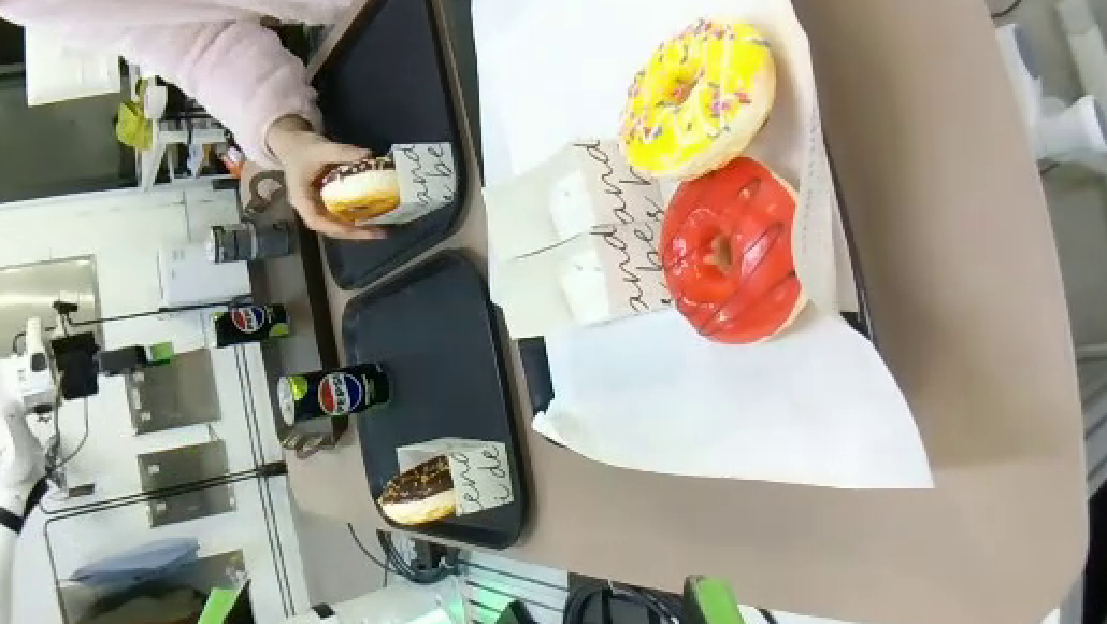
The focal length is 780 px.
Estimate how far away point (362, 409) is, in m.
0.850
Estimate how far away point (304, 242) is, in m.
1.002
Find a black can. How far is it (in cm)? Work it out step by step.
Position in the image: (256, 323)
Edges: (215, 330), (287, 317)
Size in the image = √((287 - 215)² + (330 - 317)²) = 73 px
Physical size ≈ 10.9 cm
Depth = focal length · physical size / size in the image = 780 · 10.9 / 73 = 116.5 cm
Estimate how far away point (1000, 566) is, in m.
0.289
